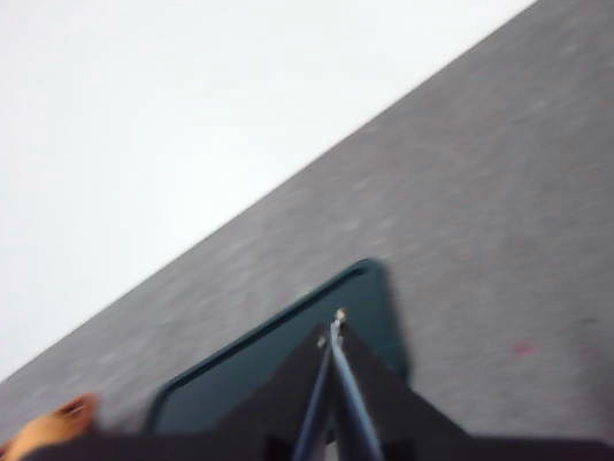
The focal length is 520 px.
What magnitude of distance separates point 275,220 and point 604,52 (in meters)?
0.428

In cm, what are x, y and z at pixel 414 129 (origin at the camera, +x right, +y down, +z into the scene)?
(13.2, -12.5, 63.3)

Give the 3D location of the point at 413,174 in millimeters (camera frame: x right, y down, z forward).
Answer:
(112, -59, 539)

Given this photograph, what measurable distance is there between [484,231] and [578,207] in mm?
68

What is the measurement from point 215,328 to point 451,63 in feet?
1.596

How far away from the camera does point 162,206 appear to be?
0.857 metres

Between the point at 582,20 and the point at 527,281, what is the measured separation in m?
0.383

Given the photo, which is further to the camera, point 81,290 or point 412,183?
point 81,290

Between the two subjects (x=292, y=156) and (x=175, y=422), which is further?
(x=292, y=156)

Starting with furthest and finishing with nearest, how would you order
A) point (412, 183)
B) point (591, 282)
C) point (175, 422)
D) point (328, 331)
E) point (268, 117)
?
point (268, 117)
point (412, 183)
point (175, 422)
point (591, 282)
point (328, 331)

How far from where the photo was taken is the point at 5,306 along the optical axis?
37.96 inches

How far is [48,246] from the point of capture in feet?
2.959

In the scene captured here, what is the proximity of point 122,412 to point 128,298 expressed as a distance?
1.195 ft

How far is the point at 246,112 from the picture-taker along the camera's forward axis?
0.779 metres

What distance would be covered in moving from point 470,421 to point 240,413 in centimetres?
22.2

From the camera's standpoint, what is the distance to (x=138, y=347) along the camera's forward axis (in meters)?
0.686

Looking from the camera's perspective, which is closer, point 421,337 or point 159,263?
point 421,337

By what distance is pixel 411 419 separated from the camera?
8.3 cm

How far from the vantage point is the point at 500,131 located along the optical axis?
1.591 ft

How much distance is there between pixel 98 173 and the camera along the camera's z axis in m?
0.834

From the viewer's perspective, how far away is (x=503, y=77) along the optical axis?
0.577 meters

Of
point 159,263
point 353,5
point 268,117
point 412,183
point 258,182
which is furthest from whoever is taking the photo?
point 159,263

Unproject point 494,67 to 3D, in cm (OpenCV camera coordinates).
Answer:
(22.4, -19.5, 61.3)
